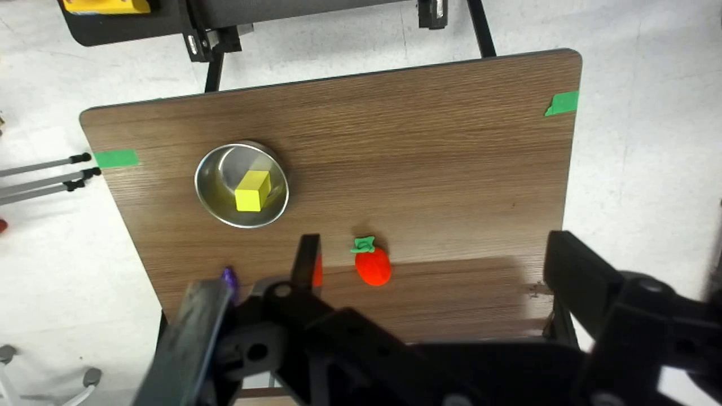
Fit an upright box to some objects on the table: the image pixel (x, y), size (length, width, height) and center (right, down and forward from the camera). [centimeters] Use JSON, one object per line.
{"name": "red object", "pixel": [374, 268], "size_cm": [4.7, 3.9, 5.2], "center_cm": [1.9, 8.7, 60.1]}

